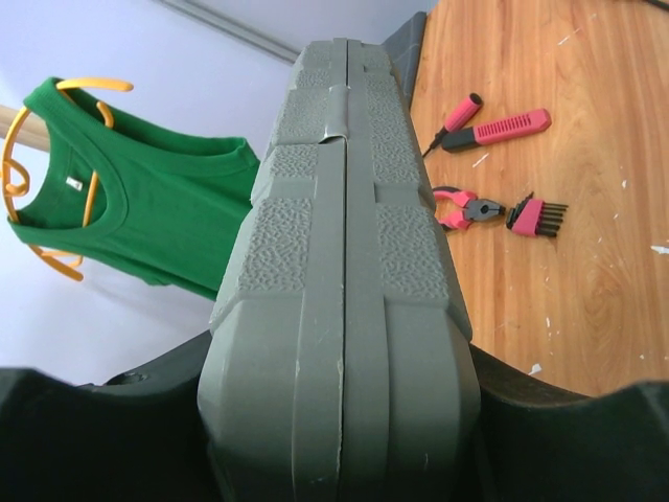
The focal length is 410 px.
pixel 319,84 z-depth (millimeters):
137
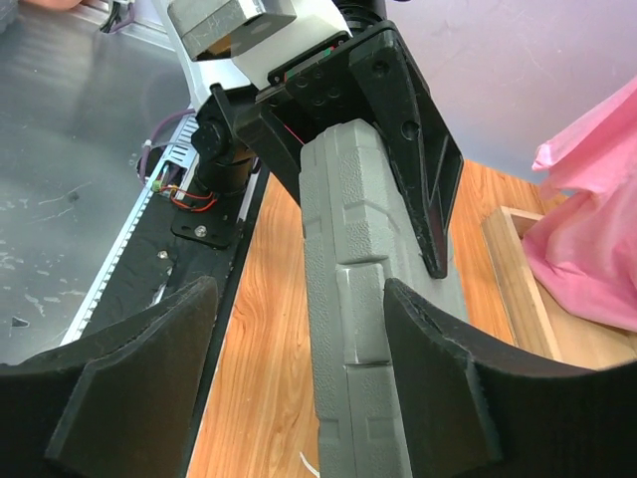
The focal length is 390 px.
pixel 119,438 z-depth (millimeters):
76
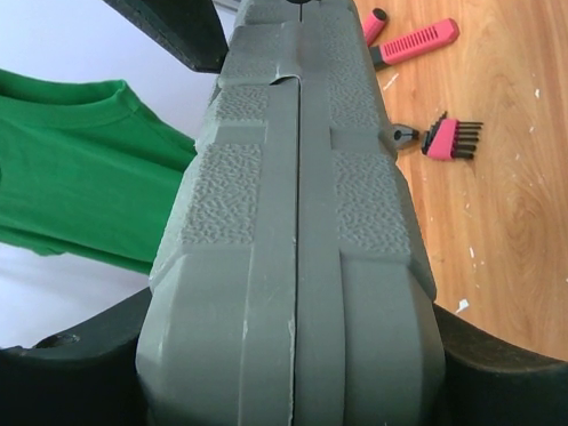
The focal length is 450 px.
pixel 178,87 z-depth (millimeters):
851
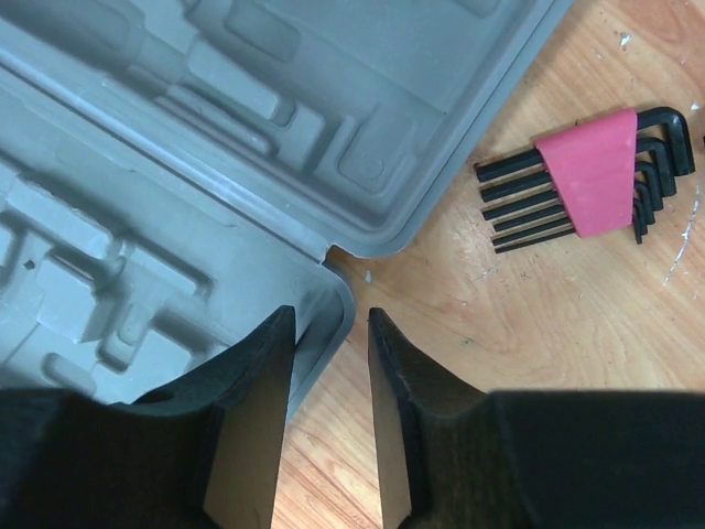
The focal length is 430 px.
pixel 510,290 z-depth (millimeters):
152
